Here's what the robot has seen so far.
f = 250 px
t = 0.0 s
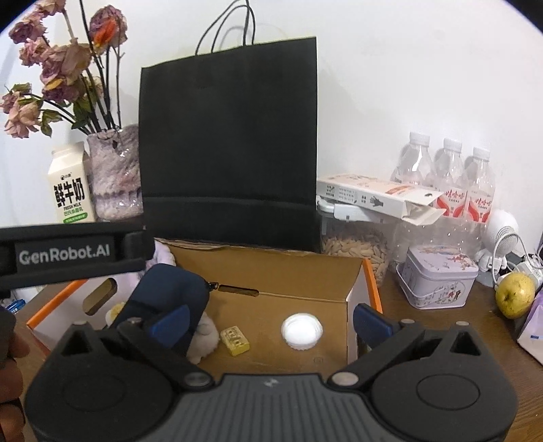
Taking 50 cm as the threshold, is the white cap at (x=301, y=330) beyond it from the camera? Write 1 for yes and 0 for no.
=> 0
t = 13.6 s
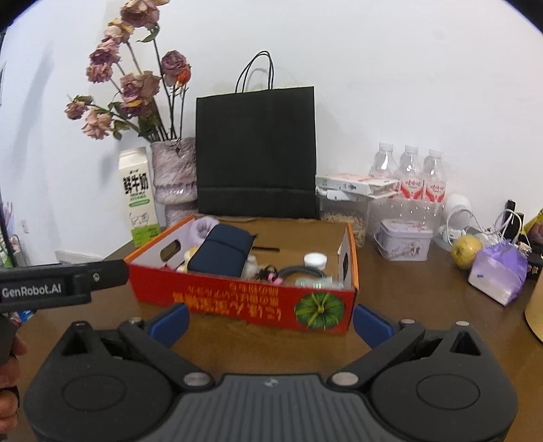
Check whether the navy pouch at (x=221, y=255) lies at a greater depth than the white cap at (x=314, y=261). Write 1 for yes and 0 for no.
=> 0
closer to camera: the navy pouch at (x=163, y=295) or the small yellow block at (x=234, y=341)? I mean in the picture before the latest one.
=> navy pouch
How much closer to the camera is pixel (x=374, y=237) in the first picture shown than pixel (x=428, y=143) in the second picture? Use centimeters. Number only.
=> 16.0
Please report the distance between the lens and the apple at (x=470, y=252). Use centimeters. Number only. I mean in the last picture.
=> 38.1
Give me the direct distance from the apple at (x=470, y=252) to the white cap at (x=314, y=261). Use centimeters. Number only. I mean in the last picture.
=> 31.7
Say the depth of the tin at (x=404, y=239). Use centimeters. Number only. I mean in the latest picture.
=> 45.0
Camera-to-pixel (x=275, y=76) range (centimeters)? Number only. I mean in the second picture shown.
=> 49.5
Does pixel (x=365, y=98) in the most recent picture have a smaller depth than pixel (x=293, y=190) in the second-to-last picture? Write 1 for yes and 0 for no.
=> 0
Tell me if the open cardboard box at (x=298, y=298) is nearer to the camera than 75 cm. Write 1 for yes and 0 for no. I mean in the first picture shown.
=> 1
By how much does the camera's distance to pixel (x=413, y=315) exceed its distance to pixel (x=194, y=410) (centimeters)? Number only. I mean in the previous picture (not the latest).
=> 24.7
